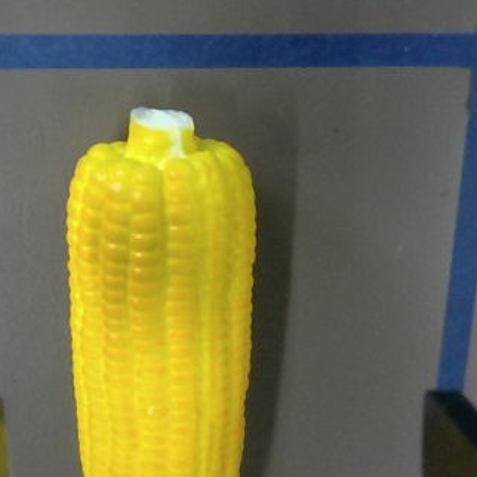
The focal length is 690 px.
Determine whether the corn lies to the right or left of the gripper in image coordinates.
left
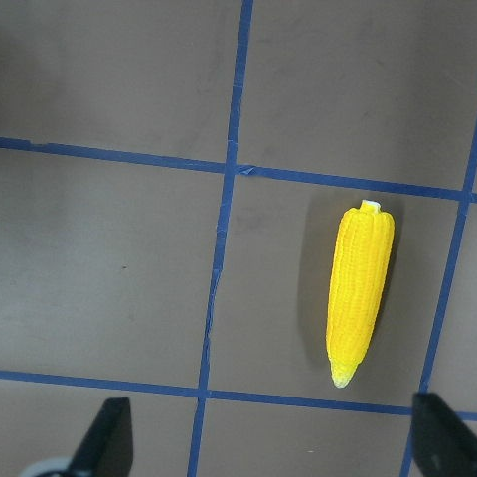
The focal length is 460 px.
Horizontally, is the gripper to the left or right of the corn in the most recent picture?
left
